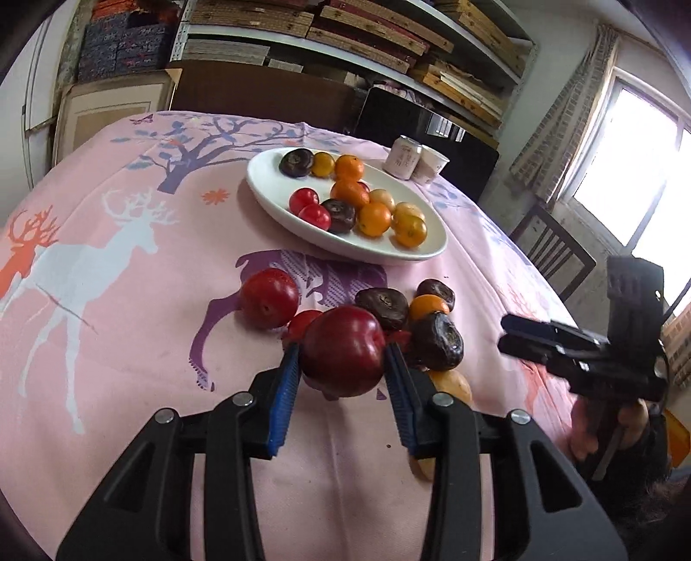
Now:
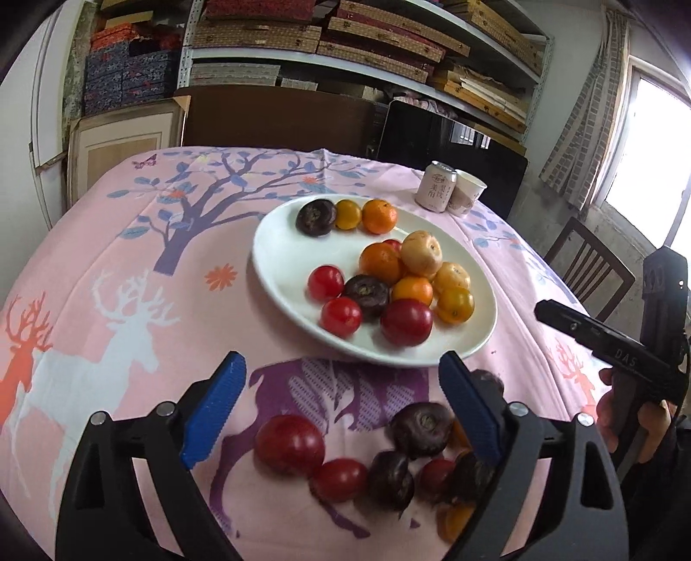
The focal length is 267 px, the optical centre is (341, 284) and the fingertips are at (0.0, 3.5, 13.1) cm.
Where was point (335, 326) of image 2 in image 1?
[309, 220]
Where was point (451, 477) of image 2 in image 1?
[410, 339]
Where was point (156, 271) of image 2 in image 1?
[159, 190]
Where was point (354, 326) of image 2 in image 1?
[325, 225]
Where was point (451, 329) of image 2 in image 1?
[408, 250]
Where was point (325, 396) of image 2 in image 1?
[299, 278]
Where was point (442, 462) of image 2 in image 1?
[402, 332]
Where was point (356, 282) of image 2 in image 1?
[329, 203]
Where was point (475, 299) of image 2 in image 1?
[428, 230]
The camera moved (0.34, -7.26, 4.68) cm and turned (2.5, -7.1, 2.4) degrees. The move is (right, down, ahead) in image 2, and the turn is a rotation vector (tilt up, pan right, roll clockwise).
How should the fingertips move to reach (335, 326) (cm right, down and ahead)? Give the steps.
Match in image 1: (309, 220)
Lens distortion: small
Corrected for the turn = (309, 220) rotated by (-2.5, 7.1, -2.4) degrees = (340, 233)
Parallax in y = 233 - 326 = -93 px
Pixels from centre = 233 - 284 = -51 px
Depth = (focal length * move down - pixels from centre * move ahead) / parallax = (267 * (-7.26) - (-51) * 4.68) / (-93) = (-1938.42 - (-238.68)) / (-93) = -1699.74 / (-93) = 18.3 cm
Right of the camera = (x - centre x) * depth / focal length = (335 - 341) * 18.3 / 267 = -0.4 cm
Down from the camera = (y - centre y) * depth / focal length = (326 - 284) * 18.3 / 267 = 2.9 cm
Offset = (right, down, depth) - fingertips = (-0.4, 2.9, 18.3) - (0.0, 3.5, 13.1) = (-0.4, -0.6, 5.2) cm
Would closing now pinch that exact spot? no
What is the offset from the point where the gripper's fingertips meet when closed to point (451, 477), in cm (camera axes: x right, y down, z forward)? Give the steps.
Match in image 1: (410, 339)
Lens distortion: too large to triangulate
Depth ≈ 11.6 cm
Right of the camera ≈ 6.5 cm
Down from the camera ≈ 11.4 cm
Offset = (right, down, depth) - fingertips = (6.5, 11.4, 11.6) - (0.0, 3.5, 13.1) = (6.5, 7.9, -1.5) cm
Would closing now pinch that exact spot? no
